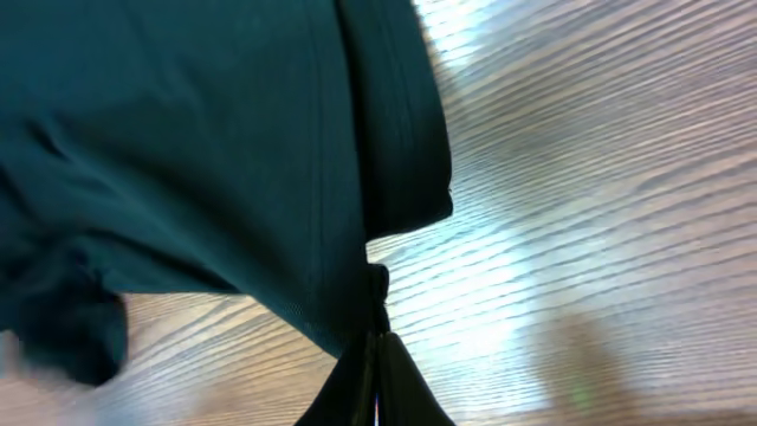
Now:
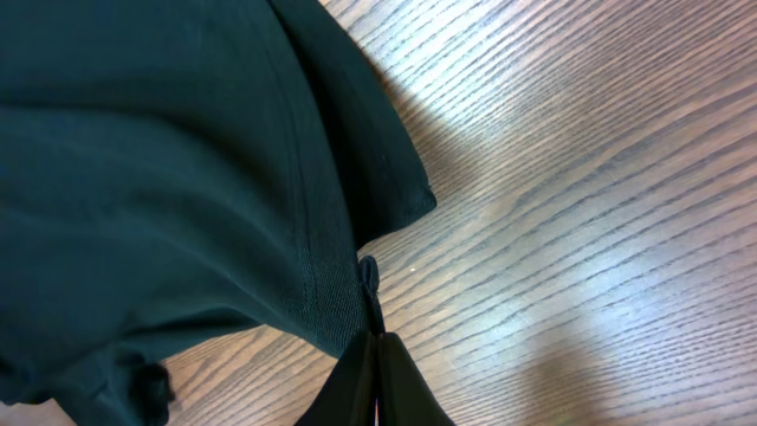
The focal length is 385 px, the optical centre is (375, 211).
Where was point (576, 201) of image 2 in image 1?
[704, 194]
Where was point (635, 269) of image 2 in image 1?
[736, 267]
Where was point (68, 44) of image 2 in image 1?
out of view
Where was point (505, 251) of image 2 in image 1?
[609, 233]
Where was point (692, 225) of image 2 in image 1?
out of view
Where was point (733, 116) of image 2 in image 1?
out of view
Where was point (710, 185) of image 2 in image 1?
out of view
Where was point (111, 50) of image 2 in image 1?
out of view
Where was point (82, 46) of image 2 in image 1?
out of view
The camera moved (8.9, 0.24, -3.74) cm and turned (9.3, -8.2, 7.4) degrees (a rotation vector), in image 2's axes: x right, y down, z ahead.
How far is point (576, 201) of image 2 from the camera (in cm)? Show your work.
Match in image 1: (704, 194)
Lens distortion: small
Corrected for the turn = (704, 194) rotated by (-9.3, 8.2, -7.4) degrees = (810, 206)
Disparity in x = 810 - 576 = 234 px
Pixels from centre = 810 - 375 = 435 px
Depth = (focal length * move right - pixels from centre * move ahead) / disparity = (385 * 8.9 - 435 * (-3.74)) / 234 = (3426.5 - (-1626.9)) / 234 = 5053.4 / 234 = 21.6 cm
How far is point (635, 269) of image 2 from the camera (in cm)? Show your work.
Match in image 1: (736, 267)
Lens distortion: small
Corrected for the turn = (736, 267) rotated by (-9.3, 8.2, -7.4) degrees = (881, 287)
Disparity in x = 881 - 635 = 246 px
Pixels from centre = 881 - 375 = 506 px
Depth = (focal length * move right - pixels from centre * move ahead) / disparity = (385 * 8.9 - 506 * (-3.74)) / 246 = (3426.5 - (-1892.44)) / 246 = 5318.94 / 246 = 21.6 cm
